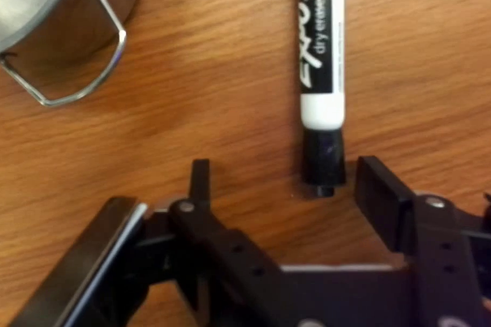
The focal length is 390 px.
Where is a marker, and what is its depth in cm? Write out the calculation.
Pixel: (324, 102)
Endpoints: (299, 68), (343, 68)
Apparent span = 343 - 299 = 44 px
True span ~ 1.8 cm
Depth = focal length * true span / apparent span = 390 * 1.8 / 44 = 16.0 cm
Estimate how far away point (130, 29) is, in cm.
17.6
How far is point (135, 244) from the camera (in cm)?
11.1
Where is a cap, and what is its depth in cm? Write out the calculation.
Pixel: (324, 173)
Endpoints: (302, 162), (344, 162)
Apparent span = 344 - 302 = 42 px
True span ~ 1.8 cm
Depth = focal length * true span / apparent span = 390 * 1.8 / 42 = 16.7 cm
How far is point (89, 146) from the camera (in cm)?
18.5
